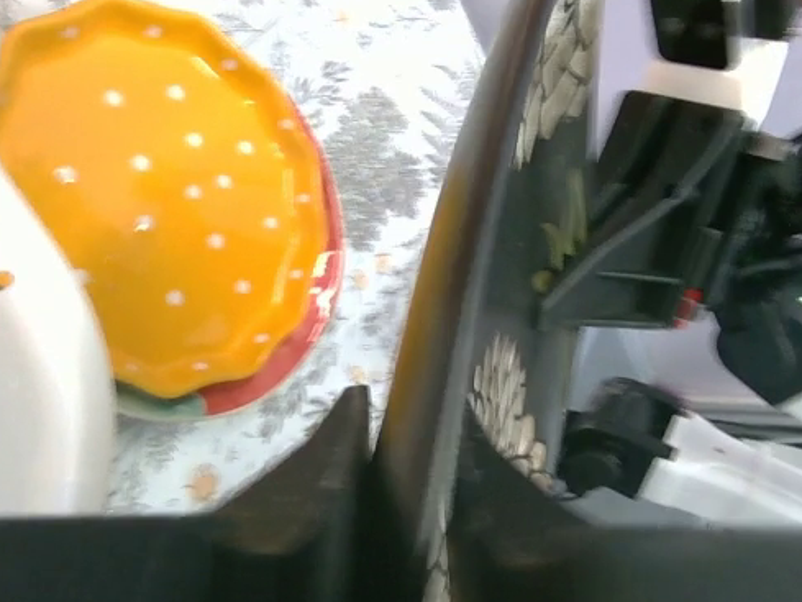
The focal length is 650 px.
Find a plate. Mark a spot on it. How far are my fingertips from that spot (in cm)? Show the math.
Where the fingertips would meet: at (402, 403), depth ≈ 14.9 cm
Plate: at (161, 155), depth ≈ 32.9 cm
Forward = object depth − fingertip depth = 32.9 − 14.9 = 18.0 cm
Right of the fingertips ≈ -12.6 cm
Down from the fingertips ≈ -10.6 cm
Total distance = √(forward² + right² + down²) = √(18.0² + (-12.6)² + (-10.6)²) = 24.4 cm
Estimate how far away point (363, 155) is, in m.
0.479
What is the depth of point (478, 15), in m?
0.598
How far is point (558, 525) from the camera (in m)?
0.071
